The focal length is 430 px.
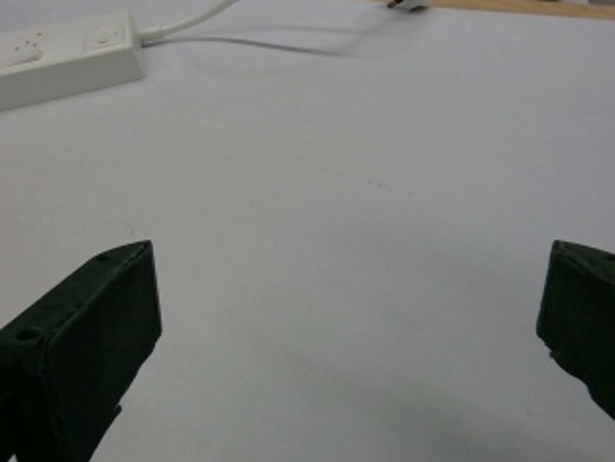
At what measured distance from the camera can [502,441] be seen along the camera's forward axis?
11.9 cm

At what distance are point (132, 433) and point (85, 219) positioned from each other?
0.373 ft

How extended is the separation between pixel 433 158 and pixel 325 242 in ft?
0.25

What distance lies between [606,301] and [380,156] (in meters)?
0.15

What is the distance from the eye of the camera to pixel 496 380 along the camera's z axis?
0.431 feet

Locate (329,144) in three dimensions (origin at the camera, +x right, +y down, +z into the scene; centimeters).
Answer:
(1.2, -4.6, 22.8)

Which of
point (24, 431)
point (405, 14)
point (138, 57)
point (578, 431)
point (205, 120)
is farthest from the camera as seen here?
point (405, 14)

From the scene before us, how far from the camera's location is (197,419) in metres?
0.13

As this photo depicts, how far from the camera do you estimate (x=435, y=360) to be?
0.453 feet

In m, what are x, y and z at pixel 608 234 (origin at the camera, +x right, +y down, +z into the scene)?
(0.119, 0.002, 0.167)

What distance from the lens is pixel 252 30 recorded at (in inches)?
14.01

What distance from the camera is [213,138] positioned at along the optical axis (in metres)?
0.24

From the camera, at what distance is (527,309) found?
0.484 feet

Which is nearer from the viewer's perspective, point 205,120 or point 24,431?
point 24,431

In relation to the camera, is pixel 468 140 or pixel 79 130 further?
pixel 79 130

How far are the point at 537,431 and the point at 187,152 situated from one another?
0.665 feet

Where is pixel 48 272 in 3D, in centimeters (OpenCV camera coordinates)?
(-11.2, 1.8, 18.3)

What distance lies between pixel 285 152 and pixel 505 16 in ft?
0.76

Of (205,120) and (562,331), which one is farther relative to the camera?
(205,120)

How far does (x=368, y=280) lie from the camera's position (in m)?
0.16

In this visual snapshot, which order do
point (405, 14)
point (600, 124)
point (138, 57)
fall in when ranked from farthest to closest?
1. point (405, 14)
2. point (138, 57)
3. point (600, 124)

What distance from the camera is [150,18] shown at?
0.40 m
